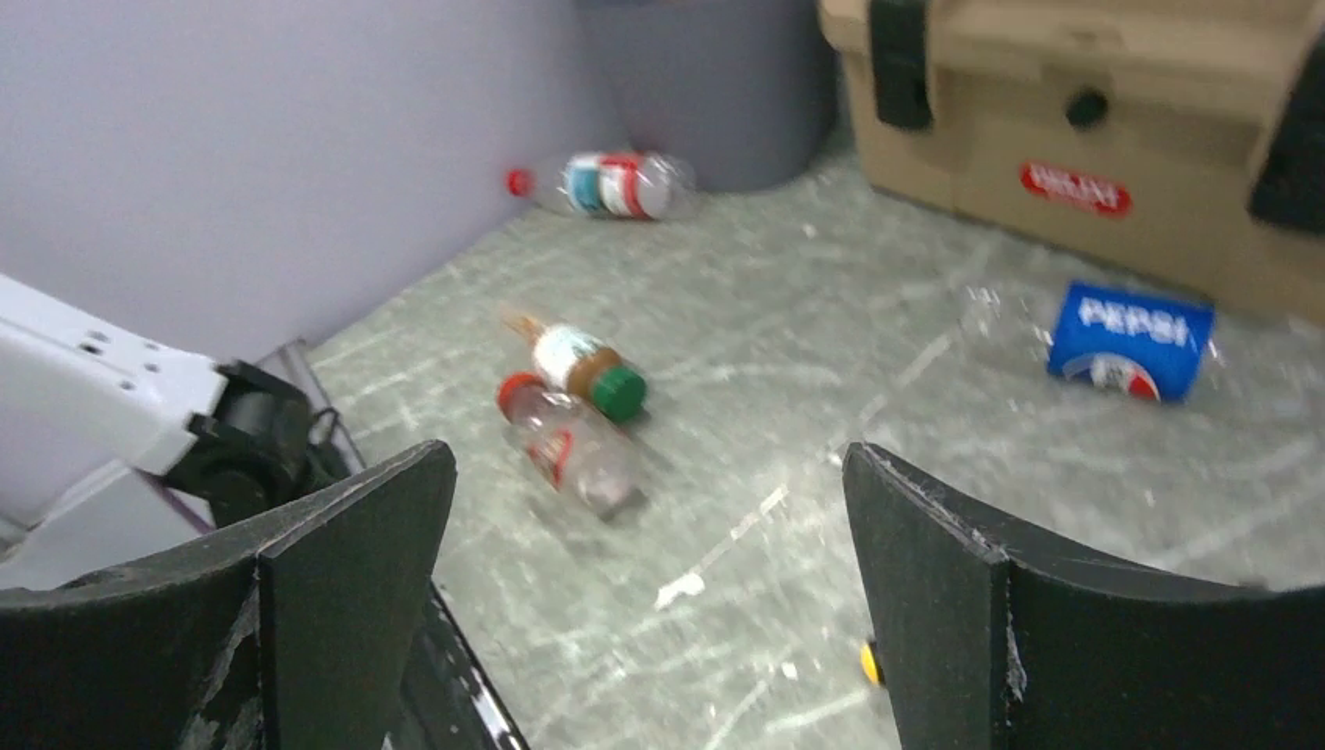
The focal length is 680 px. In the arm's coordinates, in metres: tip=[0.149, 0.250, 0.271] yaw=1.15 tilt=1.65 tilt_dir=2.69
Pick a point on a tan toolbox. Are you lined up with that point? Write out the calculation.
Tan toolbox: pixel (1107, 124)
Spot straight below the gripper: below the picture
Offset right in the picture ≈ 0.247 m
Offset up in the picture ≈ 0.319 m
Picture right, in the arm's axes = (cos(yaw), sin(yaw)) = (cos(1.15), sin(1.15)) = (0.408, 0.913)
Picture up, in the arm's axes = (-sin(yaw), cos(yaw)) = (-0.913, 0.408)
Move = offset right × picture right + offset up × picture up = 0.247 × (0.408, 0.913) + 0.319 × (-0.913, 0.408) = (-0.190, 0.356) m
Goal = tip + move = (0.149, 0.250) + (-0.190, 0.356) = (-0.041, 0.606) m
Length of the move = √((-0.190)² + 0.356²) = 0.404 m
Lined up (within 0.02 m)? 0.404 ≥ 0.02, so no
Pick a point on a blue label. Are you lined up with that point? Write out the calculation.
Blue label: pixel (1128, 336)
Spot straight below the gripper: below the picture
Offset right in the picture ≈ 0.221 m
Offset up in the picture ≈ 0.203 m
Picture right, in the arm's axes = (cos(yaw), sin(yaw)) = (cos(1.15), sin(1.15)) = (0.408, 0.913)
Picture up, in the arm's axes = (-sin(yaw), cos(yaw)) = (-0.913, 0.408)
Move = offset right × picture right + offset up × picture up = 0.221 × (0.408, 0.913) + 0.203 × (-0.913, 0.408) = (-0.095, 0.285) m
Goal = tip + move = (0.149, 0.250) + (-0.095, 0.285) = (0.054, 0.535) m
Length of the move = √((-0.095)² + 0.285²) = 0.300 m
Lined up (within 0.02 m)? 0.300 ≥ 0.02, so no
